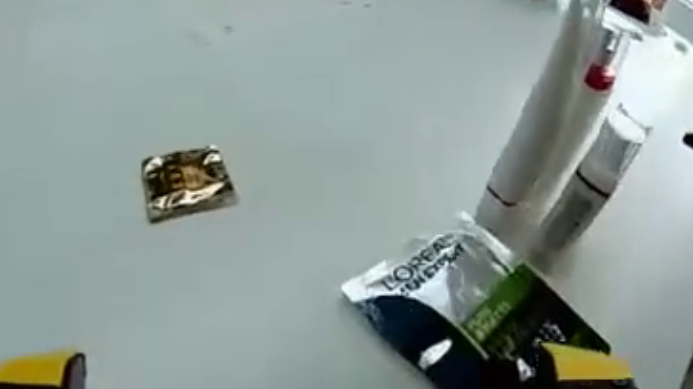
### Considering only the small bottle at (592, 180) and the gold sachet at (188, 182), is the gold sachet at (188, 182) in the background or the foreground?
The background.

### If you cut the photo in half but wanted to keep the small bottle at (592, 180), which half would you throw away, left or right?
Left.

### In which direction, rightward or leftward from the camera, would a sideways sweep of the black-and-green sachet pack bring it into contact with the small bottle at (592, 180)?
Rightward.

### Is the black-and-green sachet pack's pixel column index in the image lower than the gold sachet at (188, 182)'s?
No.

